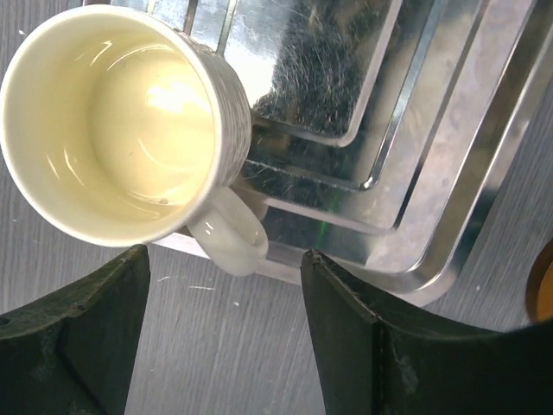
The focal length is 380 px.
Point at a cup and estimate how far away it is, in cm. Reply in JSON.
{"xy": [124, 112], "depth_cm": 19.6}
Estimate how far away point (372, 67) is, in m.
0.207
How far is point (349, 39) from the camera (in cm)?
20.4
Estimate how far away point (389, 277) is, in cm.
23.4
